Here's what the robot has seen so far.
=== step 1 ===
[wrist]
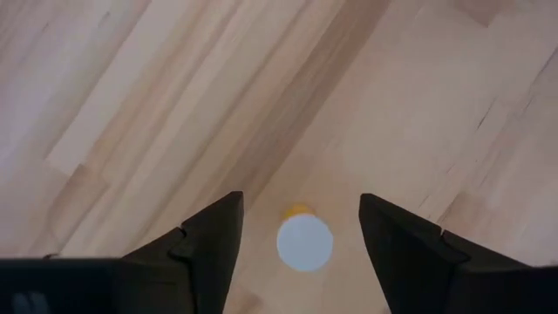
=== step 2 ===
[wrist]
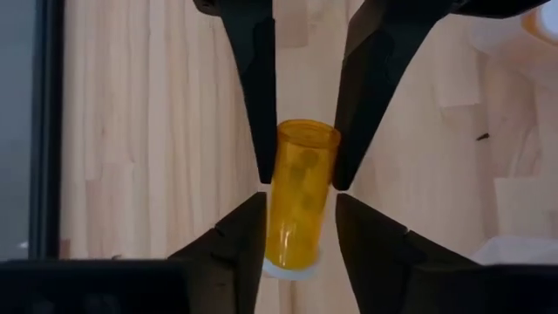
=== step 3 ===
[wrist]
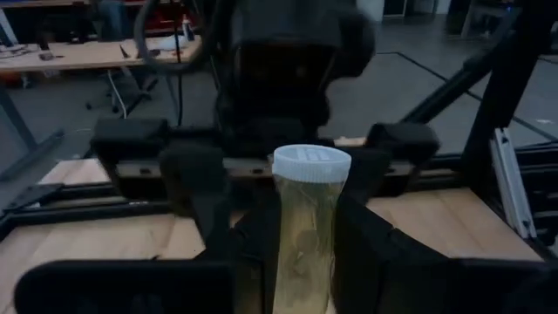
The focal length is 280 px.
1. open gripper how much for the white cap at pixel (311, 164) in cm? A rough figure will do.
~3 cm
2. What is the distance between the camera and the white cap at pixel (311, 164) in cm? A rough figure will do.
~10 cm
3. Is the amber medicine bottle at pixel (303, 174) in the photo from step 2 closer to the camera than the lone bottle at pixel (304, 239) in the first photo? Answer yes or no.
yes
